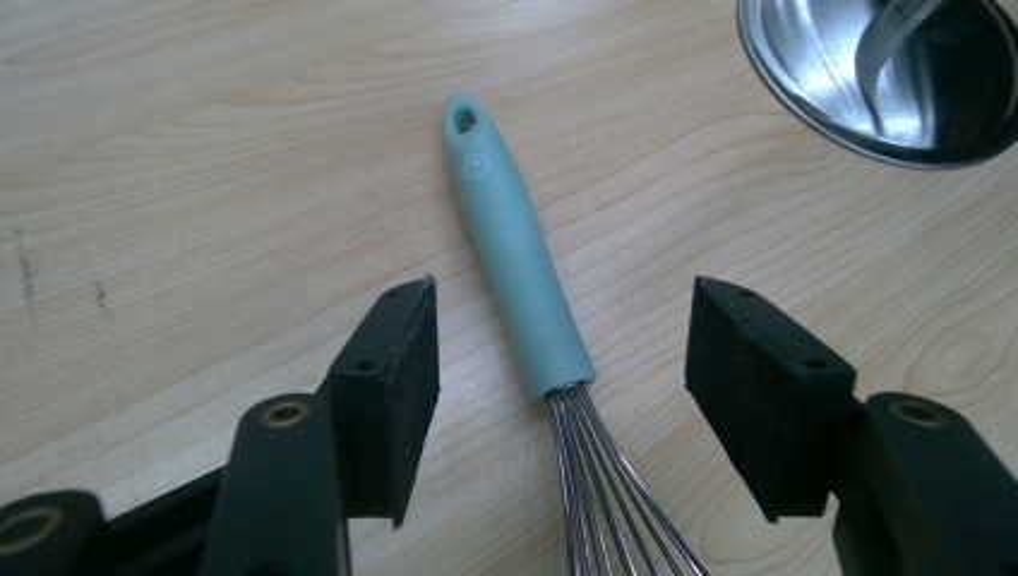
**Could you tell me the width of the pale teal handle? [cm]**
Probably around 2.2 cm.

**Work out how far the pale teal handle located at (553, 358) is from the whisk located at (507, 241). [cm]**
Around 4.3 cm, point to point.

**What's the distance from my viewpoint to the whisk located at (507, 241)? [cm]**
About 17.3 cm from the camera.

